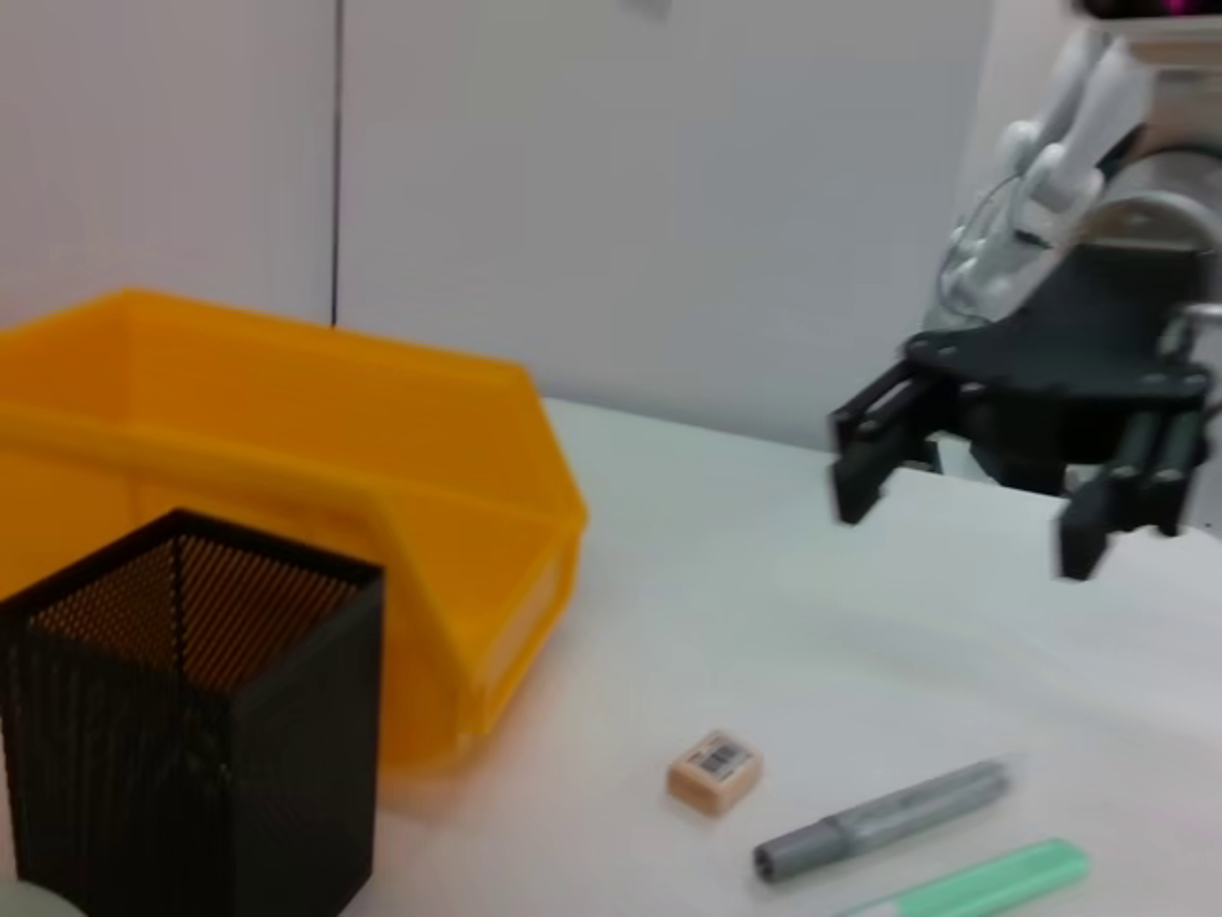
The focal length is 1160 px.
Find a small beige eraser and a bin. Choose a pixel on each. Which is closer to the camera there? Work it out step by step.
Small beige eraser: pixel (718, 768), depth ≈ 42.0 cm
Bin: pixel (401, 457), depth ≈ 49.3 cm
Compare the depths: 42.0 < 49.3
Closer: small beige eraser
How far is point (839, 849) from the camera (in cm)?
39.3
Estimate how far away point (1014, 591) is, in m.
0.609
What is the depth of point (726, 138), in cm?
73.7
